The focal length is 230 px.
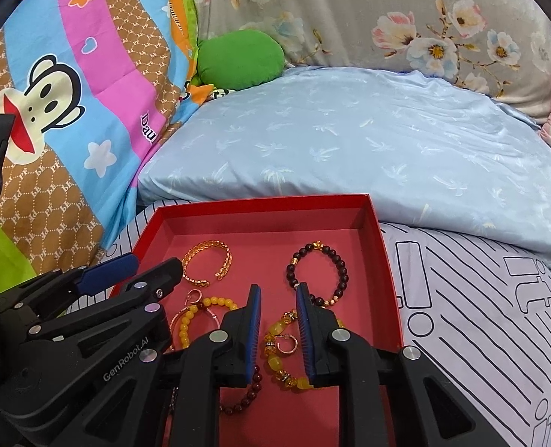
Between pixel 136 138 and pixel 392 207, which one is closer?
pixel 392 207

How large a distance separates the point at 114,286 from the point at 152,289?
0.366 feet

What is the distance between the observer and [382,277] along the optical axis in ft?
0.535

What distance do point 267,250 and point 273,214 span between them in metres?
0.038

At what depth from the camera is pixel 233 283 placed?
22.0 cm

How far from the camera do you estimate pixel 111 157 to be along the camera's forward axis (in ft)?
1.016

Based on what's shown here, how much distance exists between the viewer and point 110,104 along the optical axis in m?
0.308

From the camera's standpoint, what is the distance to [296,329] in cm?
17.7

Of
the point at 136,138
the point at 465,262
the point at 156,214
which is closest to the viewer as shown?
the point at 465,262

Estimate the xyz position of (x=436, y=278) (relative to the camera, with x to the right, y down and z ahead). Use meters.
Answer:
(0.156, 0.052, 0.182)

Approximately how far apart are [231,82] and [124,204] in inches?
22.95

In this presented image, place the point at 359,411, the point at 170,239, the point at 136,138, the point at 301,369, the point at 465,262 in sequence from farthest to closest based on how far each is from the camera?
the point at 136,138, the point at 170,239, the point at 465,262, the point at 301,369, the point at 359,411

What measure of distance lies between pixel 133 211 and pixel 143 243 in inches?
6.91

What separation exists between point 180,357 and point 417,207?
25.2 centimetres

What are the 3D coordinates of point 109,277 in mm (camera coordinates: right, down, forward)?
(-116, 36, 129)

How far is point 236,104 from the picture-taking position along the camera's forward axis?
1.843ft

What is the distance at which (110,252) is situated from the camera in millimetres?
285

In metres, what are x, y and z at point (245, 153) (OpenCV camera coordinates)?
(-0.044, -0.105, 0.332)

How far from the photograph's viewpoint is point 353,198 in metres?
0.218

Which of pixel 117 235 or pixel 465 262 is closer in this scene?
pixel 465 262

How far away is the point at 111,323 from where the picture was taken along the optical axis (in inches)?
2.57

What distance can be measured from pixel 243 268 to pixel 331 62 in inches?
36.05

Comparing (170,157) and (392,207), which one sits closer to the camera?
(392,207)
